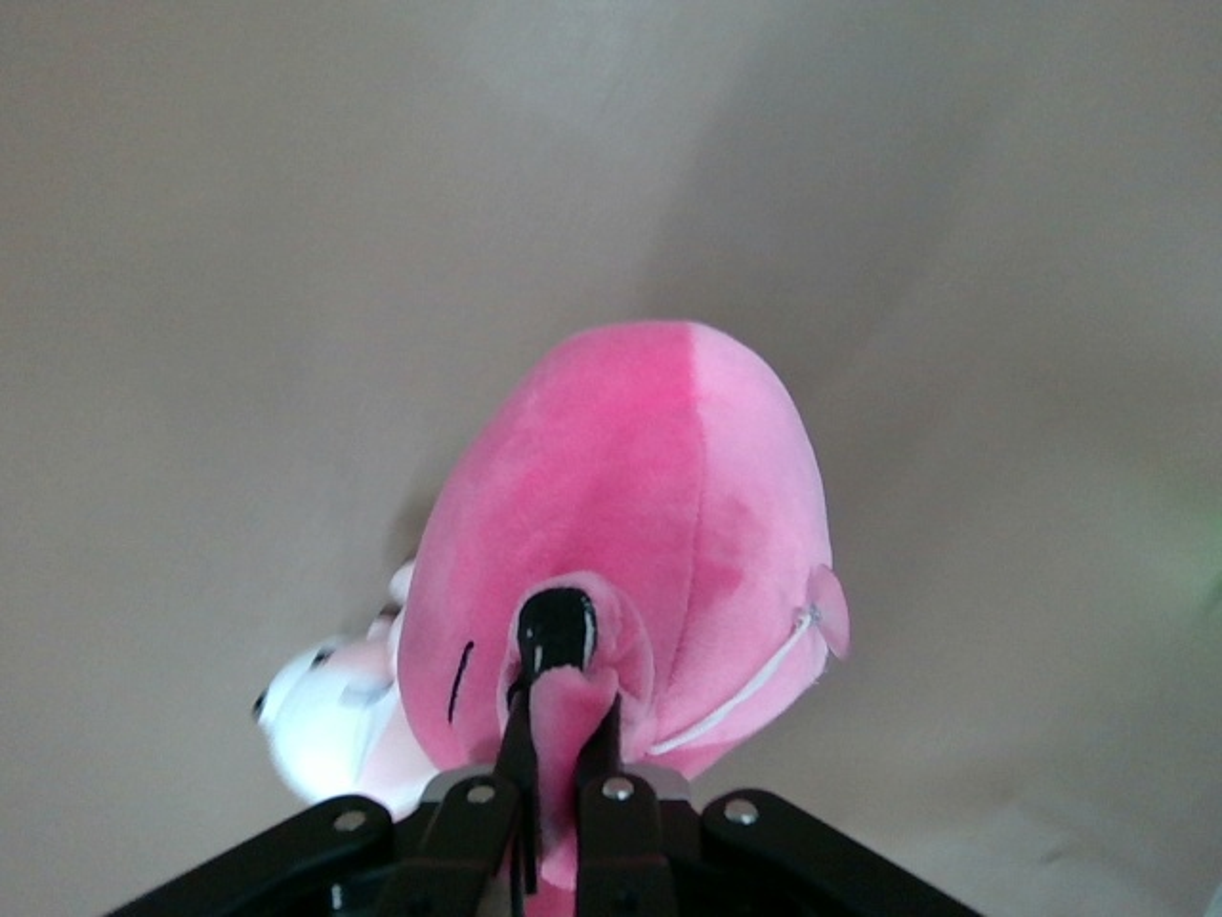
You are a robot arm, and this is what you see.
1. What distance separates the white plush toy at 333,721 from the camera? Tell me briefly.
In camera coordinates, the white plush toy at 333,721 has a depth of 396 millimetres.
